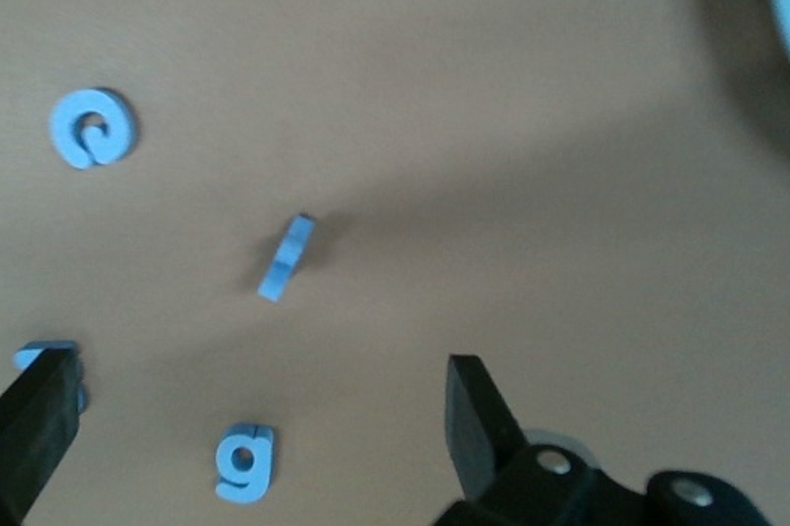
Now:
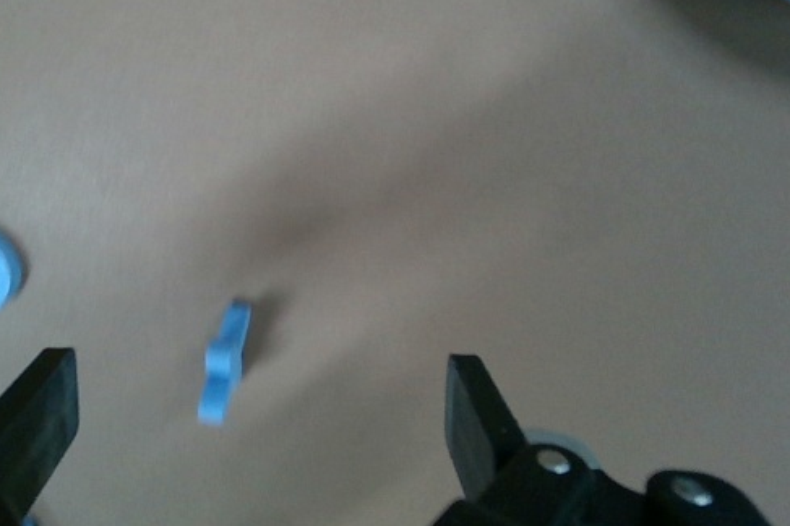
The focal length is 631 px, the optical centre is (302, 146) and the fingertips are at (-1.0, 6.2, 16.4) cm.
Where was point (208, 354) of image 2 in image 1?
[282, 244]
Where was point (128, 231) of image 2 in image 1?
[232, 133]
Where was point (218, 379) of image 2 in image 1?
[284, 265]
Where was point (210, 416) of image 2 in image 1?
[268, 293]
